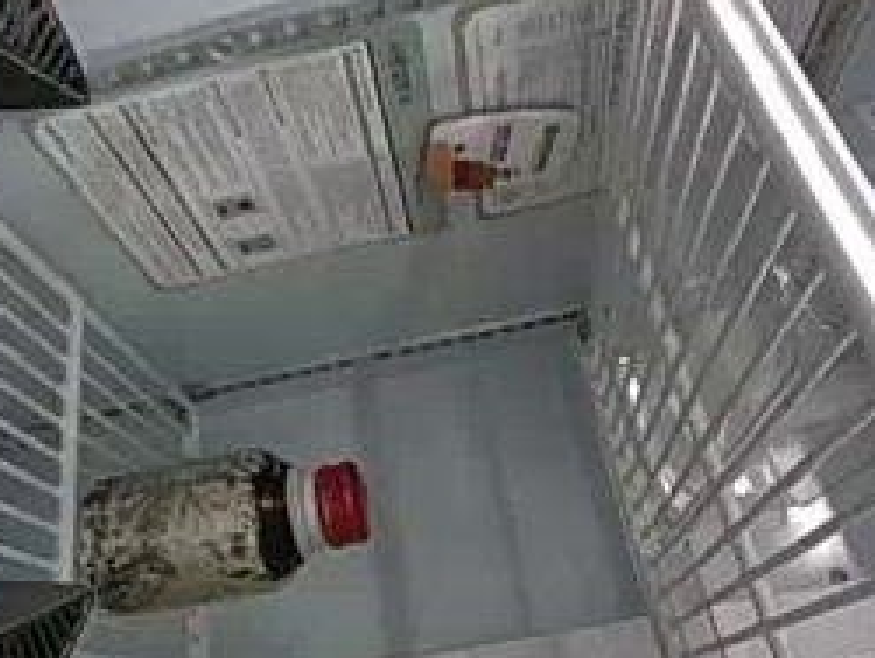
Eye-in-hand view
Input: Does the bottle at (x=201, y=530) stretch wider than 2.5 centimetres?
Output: yes
